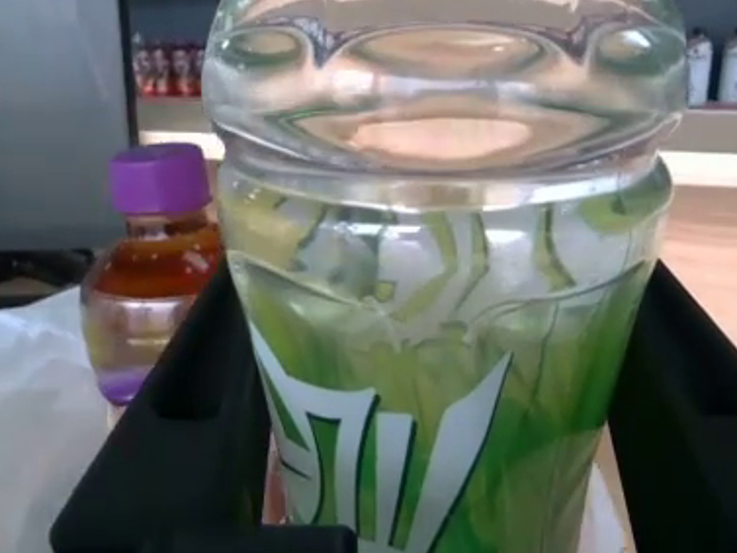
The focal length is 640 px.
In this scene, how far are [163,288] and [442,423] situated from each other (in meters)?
0.143

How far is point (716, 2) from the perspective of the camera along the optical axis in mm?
1587

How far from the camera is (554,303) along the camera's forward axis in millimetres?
78

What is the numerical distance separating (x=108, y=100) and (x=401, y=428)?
0.439 m

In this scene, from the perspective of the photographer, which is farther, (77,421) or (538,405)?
(77,421)

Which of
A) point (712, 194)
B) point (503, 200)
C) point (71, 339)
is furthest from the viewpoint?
point (712, 194)

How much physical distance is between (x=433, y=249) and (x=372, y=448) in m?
0.030

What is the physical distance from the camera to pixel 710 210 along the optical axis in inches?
17.72

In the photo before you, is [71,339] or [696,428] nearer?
[696,428]

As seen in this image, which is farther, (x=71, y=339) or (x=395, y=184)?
(x=71, y=339)

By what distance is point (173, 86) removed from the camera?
1793mm

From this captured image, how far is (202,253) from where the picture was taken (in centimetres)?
20.9

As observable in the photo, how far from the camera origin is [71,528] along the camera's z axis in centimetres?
6.7

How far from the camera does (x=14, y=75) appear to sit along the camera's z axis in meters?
0.457

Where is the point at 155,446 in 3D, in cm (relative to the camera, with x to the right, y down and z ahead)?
(-2.5, 2.0, 7.7)

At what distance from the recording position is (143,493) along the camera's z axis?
7.1cm

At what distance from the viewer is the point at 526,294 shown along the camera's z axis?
0.076m

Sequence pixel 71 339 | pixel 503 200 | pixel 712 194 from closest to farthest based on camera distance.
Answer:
1. pixel 503 200
2. pixel 71 339
3. pixel 712 194

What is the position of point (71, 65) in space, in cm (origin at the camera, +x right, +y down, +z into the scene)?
(-21.0, -15.0, 45.2)

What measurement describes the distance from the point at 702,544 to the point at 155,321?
16.9 centimetres

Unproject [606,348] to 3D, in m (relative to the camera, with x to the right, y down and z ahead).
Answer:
(0.033, 0.010, 0.087)

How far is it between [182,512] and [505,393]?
41mm

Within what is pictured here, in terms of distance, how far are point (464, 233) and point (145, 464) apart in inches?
1.77
